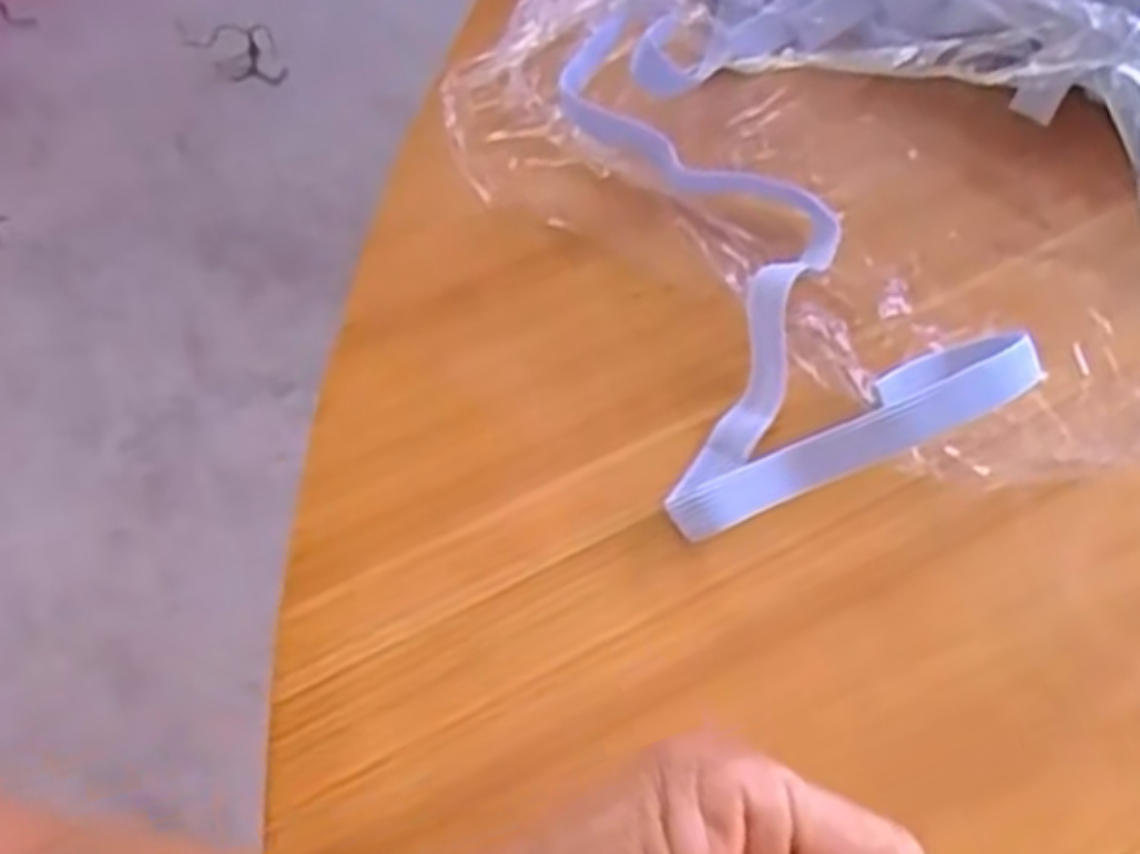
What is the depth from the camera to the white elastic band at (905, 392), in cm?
34.8
